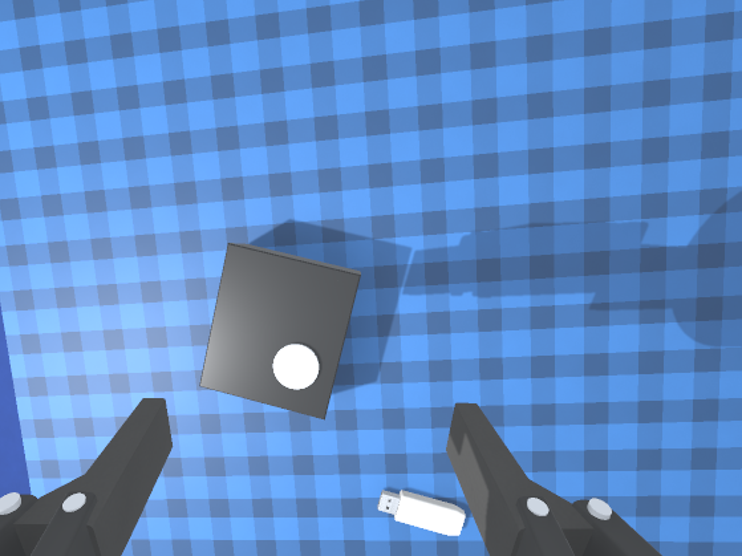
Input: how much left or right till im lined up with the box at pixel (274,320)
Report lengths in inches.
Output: 0.8 inches to the left
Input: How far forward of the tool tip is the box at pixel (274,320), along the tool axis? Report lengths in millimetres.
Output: Roughly 83 millimetres
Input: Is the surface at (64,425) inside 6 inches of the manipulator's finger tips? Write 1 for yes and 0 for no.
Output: 0
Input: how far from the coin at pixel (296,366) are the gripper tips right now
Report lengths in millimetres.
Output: Roughly 77 millimetres
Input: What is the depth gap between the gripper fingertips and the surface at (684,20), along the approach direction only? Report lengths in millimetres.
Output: Roughly 141 millimetres
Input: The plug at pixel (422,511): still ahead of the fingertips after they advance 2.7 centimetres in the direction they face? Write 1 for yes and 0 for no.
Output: 1
